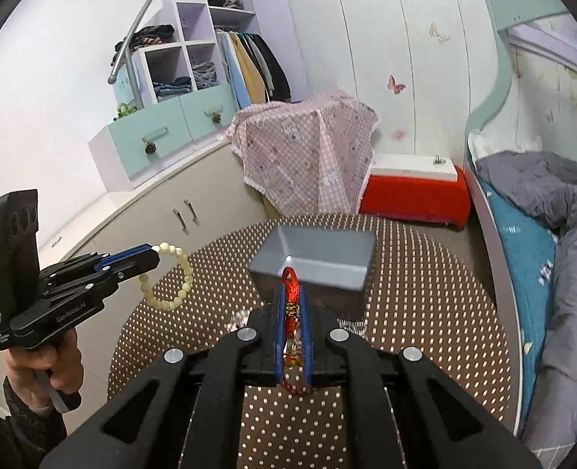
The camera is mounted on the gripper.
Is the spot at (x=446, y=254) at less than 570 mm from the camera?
Yes.
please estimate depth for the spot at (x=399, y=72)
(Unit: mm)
1127 mm.
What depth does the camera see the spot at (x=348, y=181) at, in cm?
111.5 cm.
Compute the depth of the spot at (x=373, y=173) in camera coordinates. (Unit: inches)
53.8 in.
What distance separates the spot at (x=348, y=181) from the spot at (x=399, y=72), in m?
0.877 m.
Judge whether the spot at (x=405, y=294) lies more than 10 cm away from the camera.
Yes.
